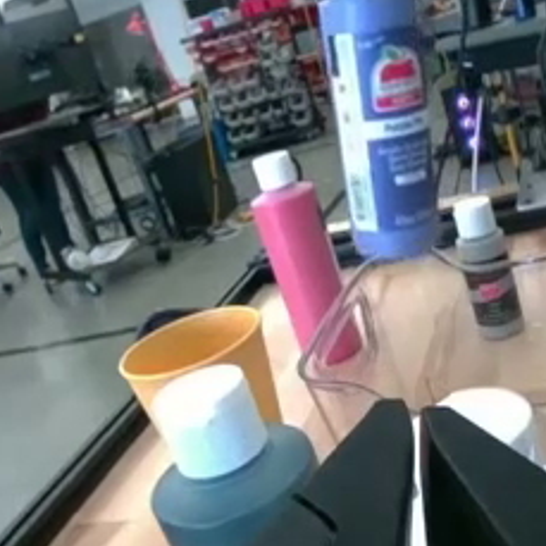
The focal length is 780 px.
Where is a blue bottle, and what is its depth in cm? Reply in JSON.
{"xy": [375, 44], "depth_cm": 34.9}
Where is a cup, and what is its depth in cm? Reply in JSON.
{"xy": [149, 361], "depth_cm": 43.8}
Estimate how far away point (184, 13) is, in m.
4.514
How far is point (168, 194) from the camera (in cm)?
368.2
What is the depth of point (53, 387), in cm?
251.8
